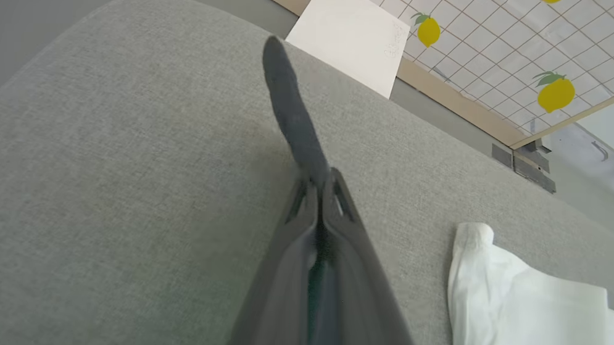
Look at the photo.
1. How far into the scene is the surface at 510,250, counting from the camera?
[1] 24.2 cm [2] 11.8 cm
1
2. Is the white board at pixel 350,34 at less than 30 cm from the camera?
[1] No [2] Yes
1
3. Estimate the distance between the camera and the surface at 36,337.
[1] 13.8 cm [2] 7.8 cm
1
4. Depth reading at the lemon-patterned tiled wall at pixel 531,5?
[1] 96.8 cm [2] 55.4 cm
2
